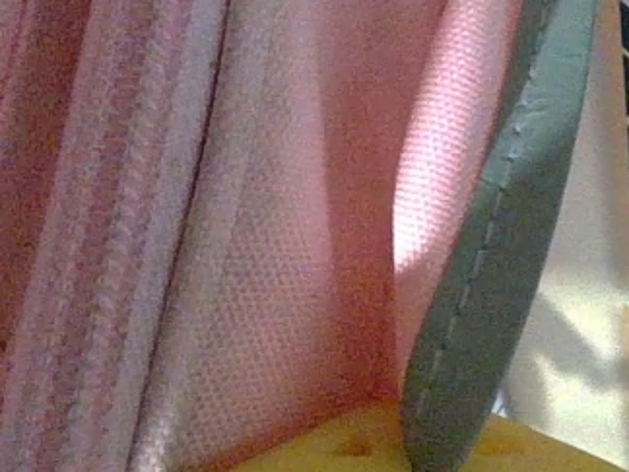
**Question:** Give me the depth of point (268, 463). Measure in cm. Tell me briefly.
**Answer:** Looks like 7.9 centimeters.

**Question:** Give me the depth of point (604, 98). Measure in cm. Tell me briefly.
**Answer:** Looks like 42.1 centimeters.

**Question:** Give me the depth of point (558, 404). Measure in cm. Tell me briefly.
**Answer:** Looks like 67.1 centimeters.

**Question:** Give me the depth of point (569, 216). Measure in cm. Tell me briefly.
**Answer:** Looks like 50.2 centimeters.

